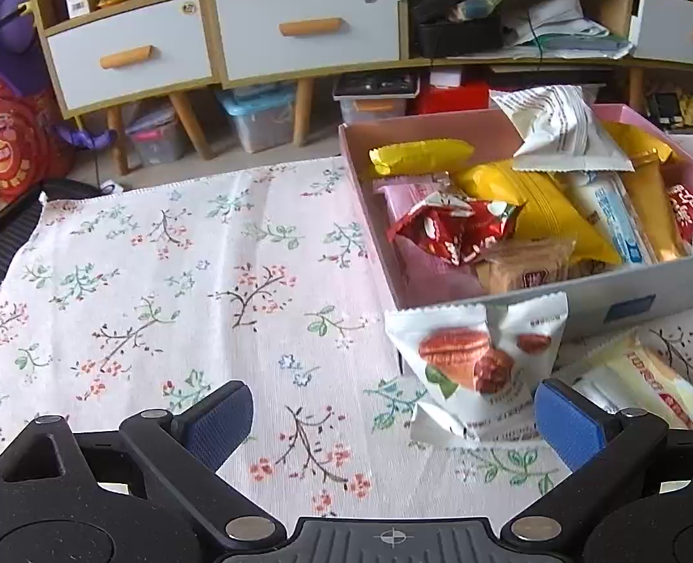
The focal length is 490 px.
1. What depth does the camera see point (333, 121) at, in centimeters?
115.4 centimeters
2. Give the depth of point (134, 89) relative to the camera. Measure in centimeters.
93.9 centimeters
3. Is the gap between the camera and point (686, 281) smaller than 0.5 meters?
yep
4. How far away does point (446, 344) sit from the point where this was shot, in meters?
0.189 meters
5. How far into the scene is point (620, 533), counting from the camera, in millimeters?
53 millimeters
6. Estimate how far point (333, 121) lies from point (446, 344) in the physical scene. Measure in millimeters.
1053 millimeters
